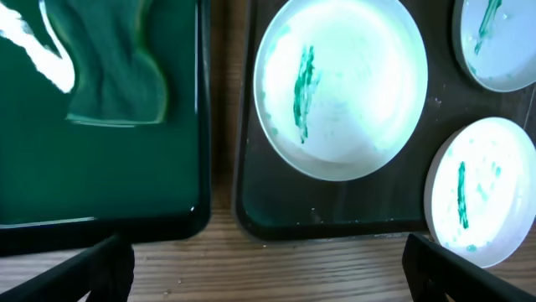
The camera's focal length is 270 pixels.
(1) how far should the hand go to the side and up or down to be in front of the green sponge
Solution: 10.9 centimeters to the left, 2.0 centimeters up
(2) how far do I still have to push forward to be even with the green sponge
Solution: 12.5 centimeters
(3) On which side, left or right, of the fingers is the narrow green tray at (97, 181)?
Solution: left
